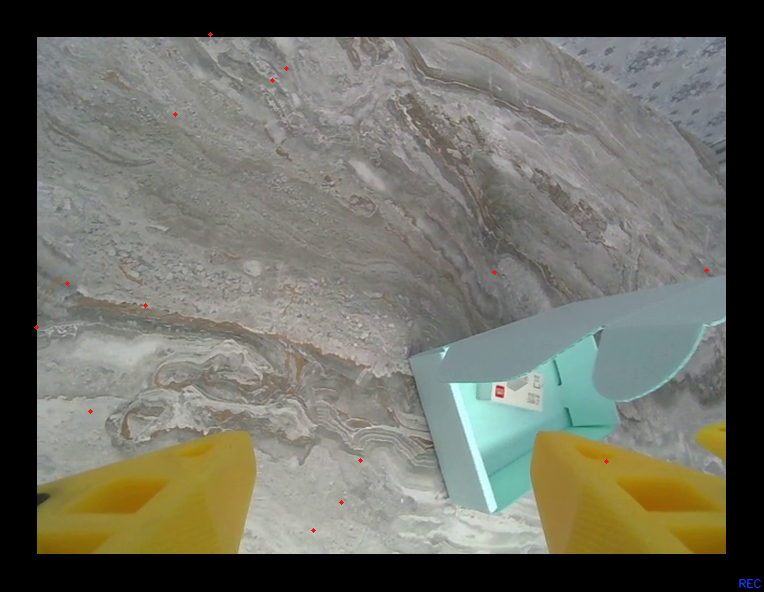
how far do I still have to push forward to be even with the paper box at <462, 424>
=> 13 cm
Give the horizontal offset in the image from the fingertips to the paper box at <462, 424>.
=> right: 4 cm
